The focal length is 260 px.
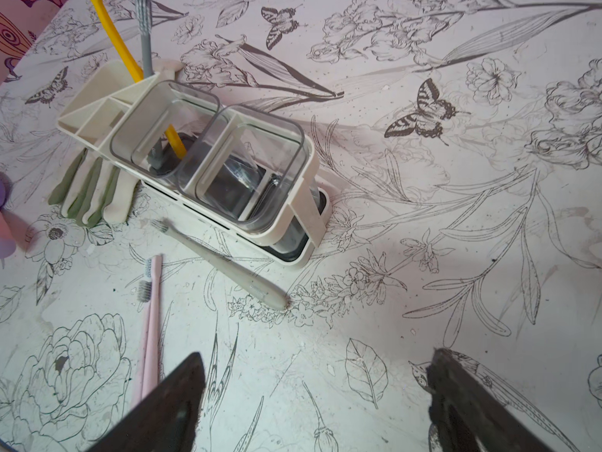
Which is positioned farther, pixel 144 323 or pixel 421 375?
pixel 144 323

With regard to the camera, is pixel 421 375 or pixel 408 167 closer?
pixel 421 375

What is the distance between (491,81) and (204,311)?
1.271 ft

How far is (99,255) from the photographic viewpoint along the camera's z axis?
323mm

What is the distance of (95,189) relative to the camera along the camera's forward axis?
1.136ft

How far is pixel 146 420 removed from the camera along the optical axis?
0.07 metres

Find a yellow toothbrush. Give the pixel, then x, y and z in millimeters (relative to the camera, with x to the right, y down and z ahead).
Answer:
(112, 37), at (-146, -137, 208)

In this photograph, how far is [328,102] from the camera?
12.62 inches

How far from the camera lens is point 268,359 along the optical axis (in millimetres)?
238

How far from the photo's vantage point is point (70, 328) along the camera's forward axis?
299 mm

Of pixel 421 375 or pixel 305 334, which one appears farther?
pixel 305 334

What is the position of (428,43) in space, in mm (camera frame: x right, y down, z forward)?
(163, -217, 316)

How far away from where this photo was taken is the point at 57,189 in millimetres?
349

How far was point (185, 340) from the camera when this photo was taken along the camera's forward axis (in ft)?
0.86

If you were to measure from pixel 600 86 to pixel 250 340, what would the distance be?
42.4cm

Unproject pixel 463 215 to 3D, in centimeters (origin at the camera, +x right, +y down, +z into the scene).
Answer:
(15.5, -0.9, 23.8)

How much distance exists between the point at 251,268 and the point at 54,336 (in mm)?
228

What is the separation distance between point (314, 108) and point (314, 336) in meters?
0.25
